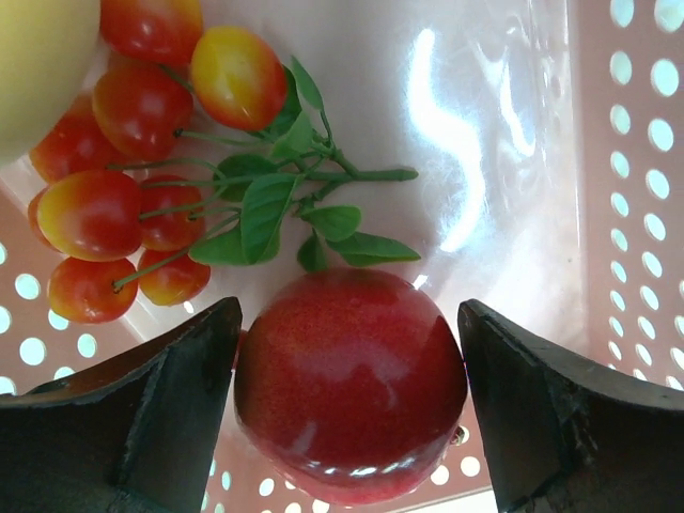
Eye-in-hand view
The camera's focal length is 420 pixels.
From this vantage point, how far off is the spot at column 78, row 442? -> Around 63 mm
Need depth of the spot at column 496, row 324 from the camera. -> Around 119 mm
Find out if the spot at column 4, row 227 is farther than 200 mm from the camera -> No
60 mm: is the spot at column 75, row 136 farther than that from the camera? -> Yes
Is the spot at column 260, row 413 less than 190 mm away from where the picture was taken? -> Yes
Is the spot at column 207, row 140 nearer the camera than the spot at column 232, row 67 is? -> No
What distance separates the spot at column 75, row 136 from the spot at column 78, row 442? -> Around 87 mm
